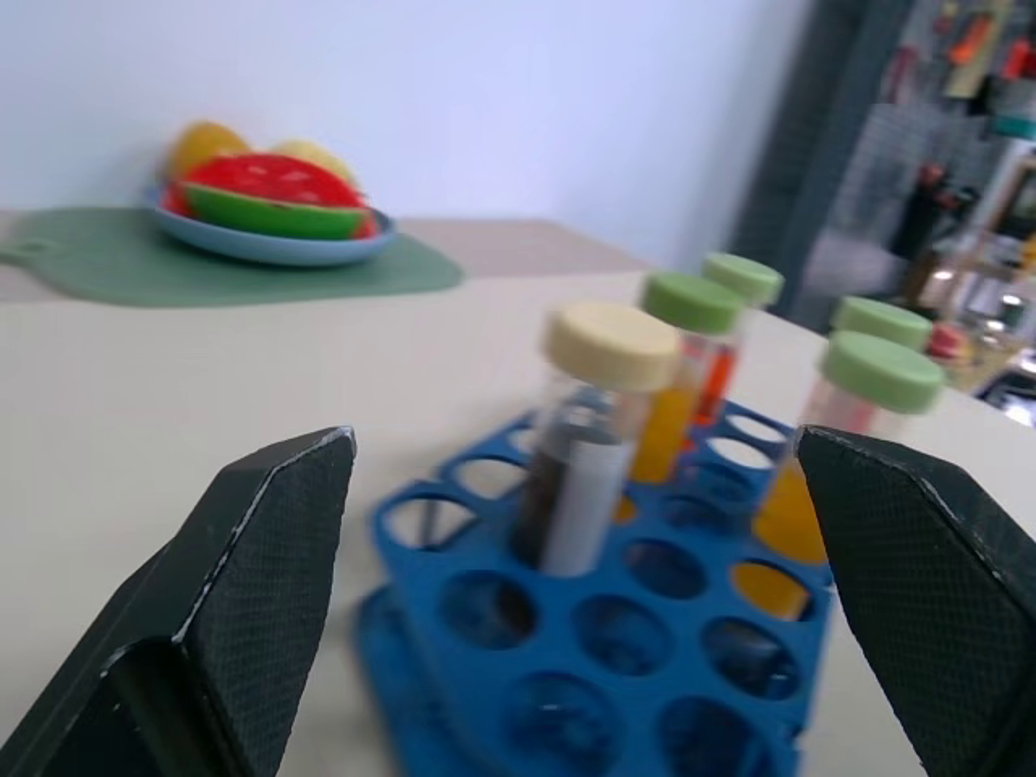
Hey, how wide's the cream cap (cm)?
Approx. 3.6 centimetres

